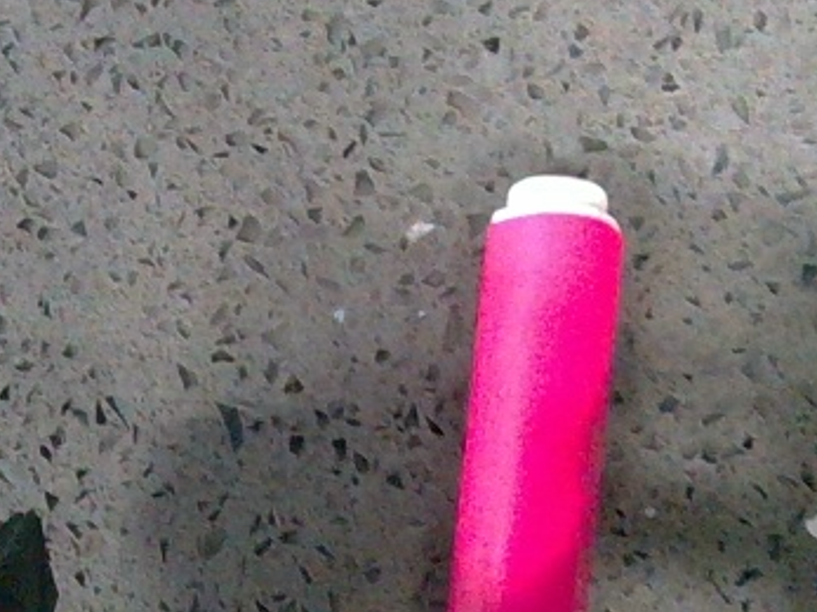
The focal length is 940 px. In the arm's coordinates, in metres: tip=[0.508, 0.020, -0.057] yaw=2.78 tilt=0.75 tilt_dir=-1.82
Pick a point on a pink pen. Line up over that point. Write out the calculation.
Pink pen: pixel (549, 281)
Going straight down, the gripper lands at: (420, 544)
Offset right in the picture ≈ 0.014 m
Offset up in the picture ≈ 0.027 m
Picture right, in the arm's axes = (cos(yaw), sin(yaw)) = (cos(2.78), sin(2.78)) = (-0.935, 0.354)
Picture up, in the arm's axes = (-sin(yaw), cos(yaw)) = (-0.354, -0.935)
Move = offset right * picture right + offset up * picture up = 0.014 * (-0.935, 0.354) + 0.027 * (-0.354, -0.935) = (-0.023, -0.020) m
New position = tip + move = (0.508, 0.020) + (-0.023, -0.020) = (0.485, 0.000) m
Length of the move = sqrt((-0.023)^2 + (-0.020)^2) = 0.030 m
Already lined up (within 0.02 m)? 0.030 >= 0.02, so no
